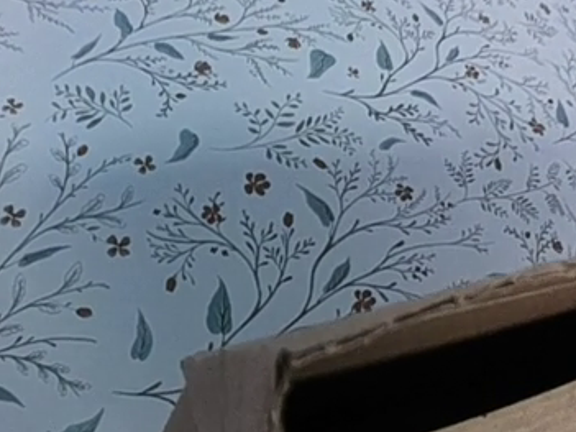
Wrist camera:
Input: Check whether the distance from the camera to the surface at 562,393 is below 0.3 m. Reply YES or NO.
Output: YES.
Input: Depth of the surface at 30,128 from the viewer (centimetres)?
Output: 30.9
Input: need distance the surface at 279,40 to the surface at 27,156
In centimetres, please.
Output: 20.2
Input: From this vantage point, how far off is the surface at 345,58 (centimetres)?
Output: 41.7
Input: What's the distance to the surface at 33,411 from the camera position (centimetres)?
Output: 24.3
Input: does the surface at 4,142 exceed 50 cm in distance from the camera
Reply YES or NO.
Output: NO.
